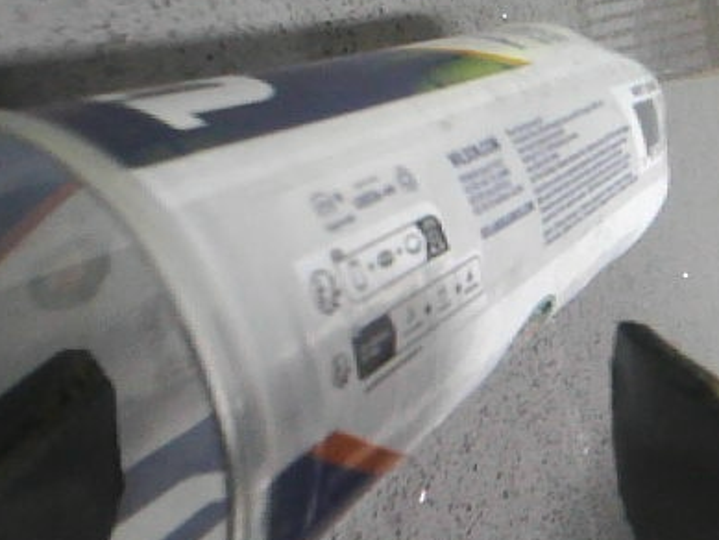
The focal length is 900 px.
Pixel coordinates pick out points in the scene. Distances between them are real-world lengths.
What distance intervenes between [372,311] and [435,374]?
0.020 metres

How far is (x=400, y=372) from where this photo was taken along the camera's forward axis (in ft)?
0.412

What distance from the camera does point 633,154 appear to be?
202mm

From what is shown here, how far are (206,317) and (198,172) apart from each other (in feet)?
0.064

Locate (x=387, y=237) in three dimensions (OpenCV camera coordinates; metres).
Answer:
(0.004, -0.004, 0.125)

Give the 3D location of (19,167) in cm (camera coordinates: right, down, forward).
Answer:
(-5.4, -1.6, 14.3)

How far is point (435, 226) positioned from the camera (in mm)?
135

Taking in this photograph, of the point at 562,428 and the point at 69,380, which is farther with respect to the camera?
the point at 562,428

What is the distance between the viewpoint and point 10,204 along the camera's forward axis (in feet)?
0.477

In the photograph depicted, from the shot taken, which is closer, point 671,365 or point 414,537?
point 671,365

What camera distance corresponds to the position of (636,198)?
204mm

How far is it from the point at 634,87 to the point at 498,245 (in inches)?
3.31

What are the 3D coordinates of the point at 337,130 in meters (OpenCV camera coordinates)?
(-0.003, -0.020, 0.129)

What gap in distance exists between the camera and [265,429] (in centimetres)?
10.3

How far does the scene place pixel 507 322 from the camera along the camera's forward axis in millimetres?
154

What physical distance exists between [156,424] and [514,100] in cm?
8.6

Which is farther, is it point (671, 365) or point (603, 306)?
point (603, 306)

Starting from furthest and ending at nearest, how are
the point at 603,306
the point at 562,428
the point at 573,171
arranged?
the point at 603,306 → the point at 562,428 → the point at 573,171

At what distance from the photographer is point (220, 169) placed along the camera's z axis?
11.0cm

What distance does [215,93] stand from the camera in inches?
4.98

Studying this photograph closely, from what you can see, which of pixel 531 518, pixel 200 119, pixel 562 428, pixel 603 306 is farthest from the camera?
pixel 603 306

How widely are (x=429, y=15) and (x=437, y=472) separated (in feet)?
0.443

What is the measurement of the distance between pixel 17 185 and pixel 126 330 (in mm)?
35
